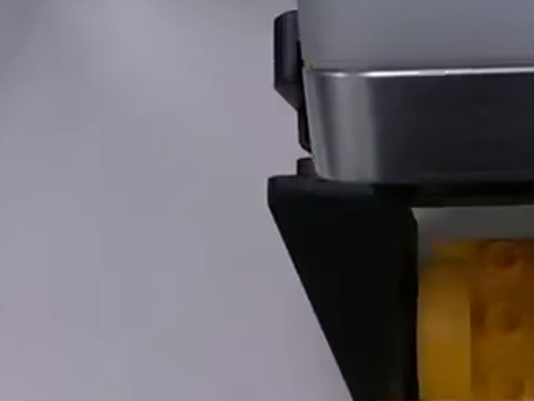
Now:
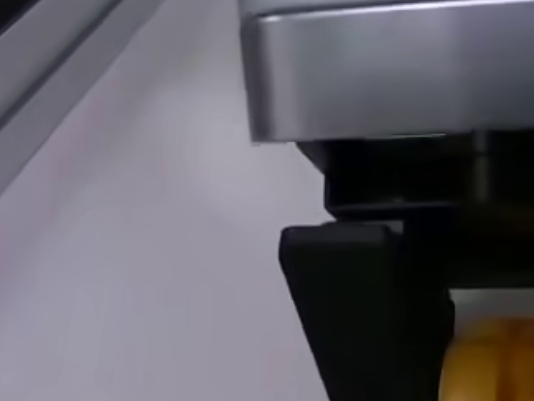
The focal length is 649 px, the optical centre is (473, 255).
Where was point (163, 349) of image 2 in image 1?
[134, 296]
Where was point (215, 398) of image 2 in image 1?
[196, 344]
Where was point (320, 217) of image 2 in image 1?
[277, 153]
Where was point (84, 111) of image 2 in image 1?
out of view
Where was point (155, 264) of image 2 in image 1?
[109, 206]
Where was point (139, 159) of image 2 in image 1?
[68, 86]
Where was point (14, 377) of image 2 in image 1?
out of view
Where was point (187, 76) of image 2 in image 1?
out of view
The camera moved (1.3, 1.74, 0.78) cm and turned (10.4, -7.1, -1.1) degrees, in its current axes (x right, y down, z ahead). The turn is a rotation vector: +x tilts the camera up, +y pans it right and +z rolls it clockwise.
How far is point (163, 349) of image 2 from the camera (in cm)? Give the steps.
Match in image 1: (134, 296)
Lens distortion: small
Corrected for the turn = (134, 296) rotated by (-10.4, 7.1, 1.1) degrees = (222, 406)
Disparity in x = 222 - 163 = 59 px
Pixels from centre = 222 - 473 = -251 px
Depth = (focal length * move right - pixels from centre * move ahead) / disparity = (649 * 1.3 - (-251) * 0.78) / 59 = (843.7 - (-195.78)) / 59 = 1039.48 / 59 = 17.6 cm
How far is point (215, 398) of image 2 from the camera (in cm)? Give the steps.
Match in image 1: (196, 344)
Lens distortion: small
Corrected for the turn = (196, 344) rotated by (-10.4, 7.1, 1.1) degrees = (275, 457)
Disparity in x = 275 - 215 = 60 px
Pixels from centre = 275 - 473 = -198 px
Depth = (focal length * move right - pixels from centre * move ahead) / disparity = (649 * 1.3 - (-198) * 0.78) / 60 = (843.7 - (-154.44)) / 60 = 998.14 / 60 = 16.6 cm
